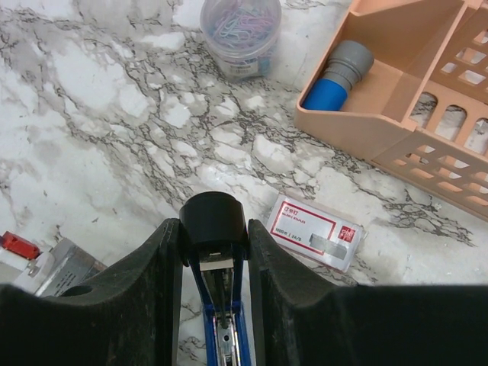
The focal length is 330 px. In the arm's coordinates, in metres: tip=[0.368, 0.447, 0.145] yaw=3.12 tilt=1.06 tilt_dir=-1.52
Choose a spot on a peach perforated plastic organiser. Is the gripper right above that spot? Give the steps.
Peach perforated plastic organiser: pixel (460, 51)
Where the gripper would land: (216, 226)
Offset right in the image: about 0.157 m
Offset up in the image: about 0.122 m
Image right, in the arm's axes = (cos(yaw), sin(yaw)) = (cos(3.12), sin(3.12)) = (-1.000, 0.022)
Image up, in the arm's axes = (-sin(yaw), cos(yaw)) = (-0.022, -1.000)
Move = offset right * image right + offset up * image up = 0.157 * (-1.000, 0.022) + 0.122 * (-0.022, -1.000) = (-0.160, -0.119) m
Goal = tip + move = (0.368, 0.447) + (-0.160, -0.119) = (0.208, 0.328) m
Length of the move = sqrt((-0.160)^2 + (-0.119)^2) = 0.199 m
Lined up (within 0.02 m)? 0.199 >= 0.02, so no
